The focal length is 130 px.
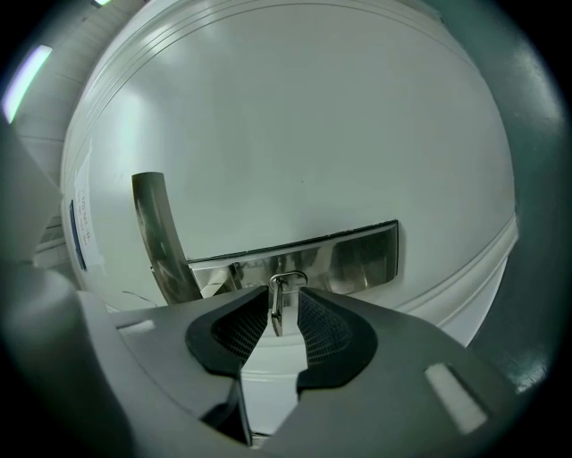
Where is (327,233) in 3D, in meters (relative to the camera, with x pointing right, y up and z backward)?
(0.041, -0.007, -0.135)

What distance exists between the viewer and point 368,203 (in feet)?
0.424

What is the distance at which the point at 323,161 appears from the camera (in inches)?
4.80

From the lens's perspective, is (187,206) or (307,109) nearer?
(307,109)

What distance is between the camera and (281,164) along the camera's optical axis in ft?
0.406

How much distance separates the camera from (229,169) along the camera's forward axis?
0.411 ft

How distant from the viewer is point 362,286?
0.429 feet

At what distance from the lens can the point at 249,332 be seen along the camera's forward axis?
0.251 ft

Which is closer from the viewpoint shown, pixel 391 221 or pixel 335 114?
pixel 335 114

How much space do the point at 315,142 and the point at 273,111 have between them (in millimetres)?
54

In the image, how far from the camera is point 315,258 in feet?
0.414

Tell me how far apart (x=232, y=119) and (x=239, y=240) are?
0.129m

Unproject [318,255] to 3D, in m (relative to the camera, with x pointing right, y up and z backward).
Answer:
(0.030, -0.027, -0.126)

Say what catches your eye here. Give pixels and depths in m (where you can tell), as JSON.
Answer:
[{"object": "steel lock plate", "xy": [357, 254], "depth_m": 0.126}, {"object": "key", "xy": [287, 284], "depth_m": 0.129}, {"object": "lever handle", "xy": [278, 305]}]

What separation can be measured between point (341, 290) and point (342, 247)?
49 millimetres

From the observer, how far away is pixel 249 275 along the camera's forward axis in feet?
0.424

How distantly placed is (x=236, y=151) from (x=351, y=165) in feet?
0.384
